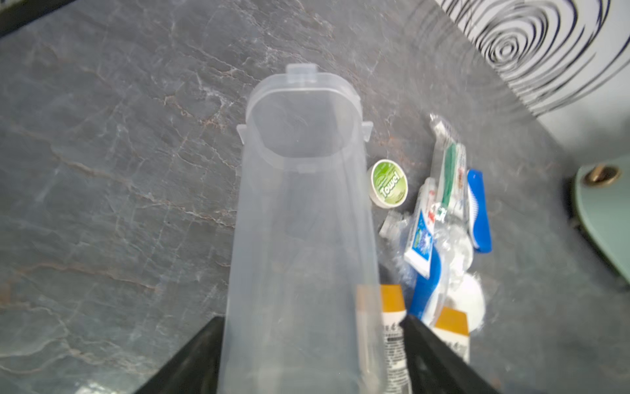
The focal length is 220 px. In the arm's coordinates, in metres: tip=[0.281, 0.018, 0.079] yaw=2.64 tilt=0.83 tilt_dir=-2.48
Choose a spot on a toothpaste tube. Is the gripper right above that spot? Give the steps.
Toothpaste tube: at (420, 238)
Where the gripper would land: (272, 300)
Gap right in the picture ≈ 0.128 m
Gap up in the picture ≈ 0.044 m
Picture right, in the arm's axes = (cos(yaw), sin(yaw)) = (cos(2.64), sin(2.64)) = (-0.877, 0.481)
Picture up, in the arm's axes = (-sin(yaw), cos(yaw)) = (-0.481, -0.877)
Move = gap right · picture right + gap up · picture up = 0.128 · (-0.877, 0.481) + 0.044 · (-0.481, -0.877) = (-0.133, 0.023) m
New position = tip + move = (0.281, 0.018) + (-0.133, 0.023) = (0.148, 0.041) m
Distance to move = √((-0.133)² + 0.023²) = 0.135 m
Lined up (within 0.02 m)? 0.135 ≥ 0.02, so no
